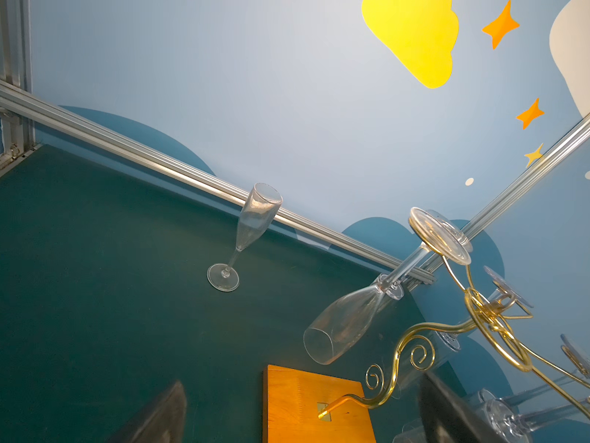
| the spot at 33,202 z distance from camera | 42.2 cm |
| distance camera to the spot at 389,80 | 56.1 cm |
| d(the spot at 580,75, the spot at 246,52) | 78.8 cm |
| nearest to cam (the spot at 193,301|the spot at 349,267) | The spot at 193,301 |
